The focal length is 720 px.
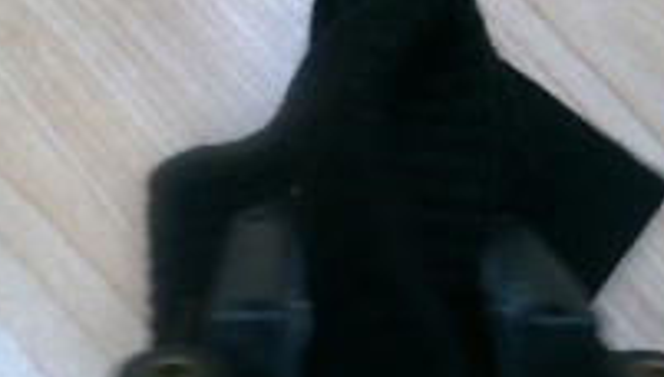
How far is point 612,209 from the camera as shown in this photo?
0.325ft

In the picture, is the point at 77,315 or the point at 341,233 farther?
the point at 77,315

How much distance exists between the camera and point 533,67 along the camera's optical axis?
0.435ft

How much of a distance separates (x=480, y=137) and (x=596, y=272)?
0.025 metres

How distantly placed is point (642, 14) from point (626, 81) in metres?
0.015

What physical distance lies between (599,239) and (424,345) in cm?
3.4

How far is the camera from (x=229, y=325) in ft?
0.239

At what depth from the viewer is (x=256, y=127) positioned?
12.6 centimetres

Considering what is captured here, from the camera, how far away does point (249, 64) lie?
131mm

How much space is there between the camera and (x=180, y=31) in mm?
134

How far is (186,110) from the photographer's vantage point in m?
0.127

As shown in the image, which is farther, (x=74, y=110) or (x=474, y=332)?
(x=74, y=110)

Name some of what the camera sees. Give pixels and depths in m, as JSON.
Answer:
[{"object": "small crumpled black knit sock", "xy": [414, 133], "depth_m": 0.095}]

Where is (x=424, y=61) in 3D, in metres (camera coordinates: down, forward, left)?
(-0.017, 0.097, -0.012)

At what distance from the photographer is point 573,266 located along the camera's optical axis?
96 mm

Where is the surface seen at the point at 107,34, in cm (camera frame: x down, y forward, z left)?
(-2.8, 13.3, 4.2)

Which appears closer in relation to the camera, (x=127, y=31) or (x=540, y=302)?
(x=540, y=302)
